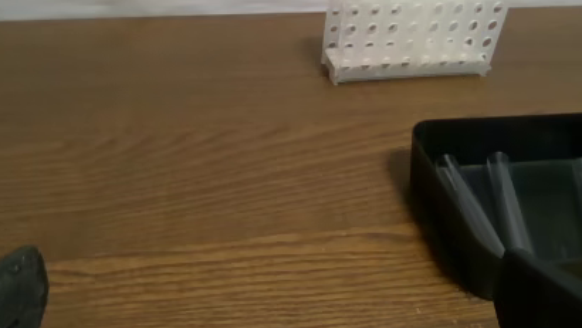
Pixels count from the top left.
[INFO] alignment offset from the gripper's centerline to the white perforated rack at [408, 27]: 13.0 cm right, then 5.9 cm down
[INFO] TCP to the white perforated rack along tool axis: 38.1 cm
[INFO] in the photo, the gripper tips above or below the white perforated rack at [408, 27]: below
